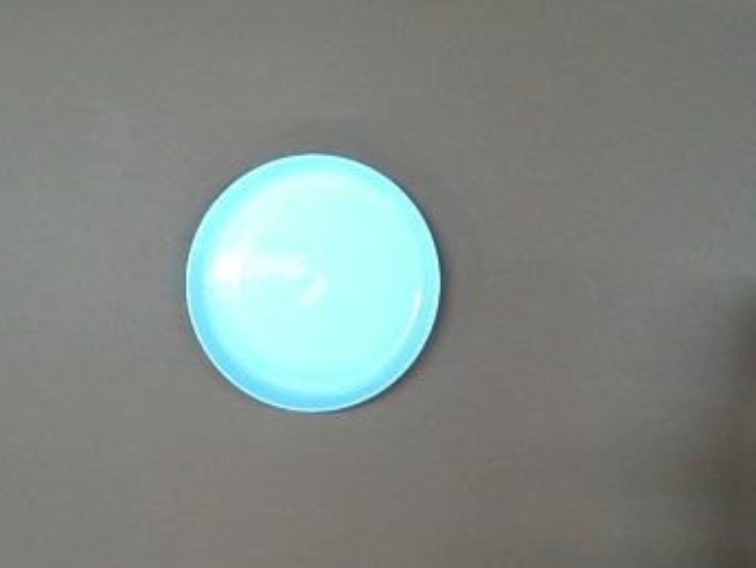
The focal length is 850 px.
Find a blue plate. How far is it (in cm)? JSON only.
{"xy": [314, 281], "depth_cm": 63.1}
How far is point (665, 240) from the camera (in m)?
0.611
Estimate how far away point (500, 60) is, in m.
0.611
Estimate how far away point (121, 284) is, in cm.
64.6
